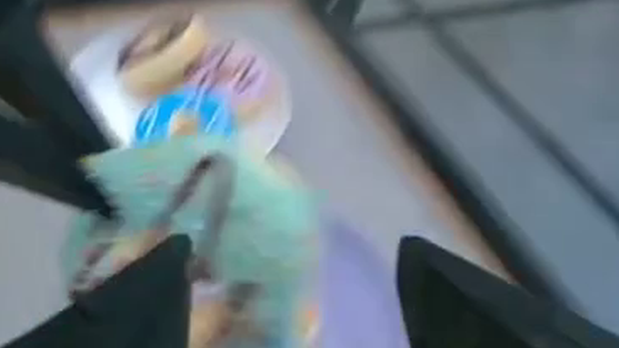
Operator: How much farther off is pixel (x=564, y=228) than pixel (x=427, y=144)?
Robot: Relative to the camera, pixel (x=564, y=228) is deeper than pixel (x=427, y=144) by 1289 mm.
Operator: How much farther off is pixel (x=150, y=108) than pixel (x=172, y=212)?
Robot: Relative to the camera, pixel (x=150, y=108) is deeper than pixel (x=172, y=212) by 274 mm.
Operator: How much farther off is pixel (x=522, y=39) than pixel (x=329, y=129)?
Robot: Relative to the camera, pixel (x=522, y=39) is deeper than pixel (x=329, y=129) by 1998 mm.
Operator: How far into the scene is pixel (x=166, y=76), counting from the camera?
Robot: The z-distance from the camera to pixel (x=166, y=76) is 450 mm.
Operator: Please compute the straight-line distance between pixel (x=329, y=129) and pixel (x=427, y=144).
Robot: Measured point to point, pixel (x=329, y=129) and pixel (x=427, y=144) are 87 mm apart.
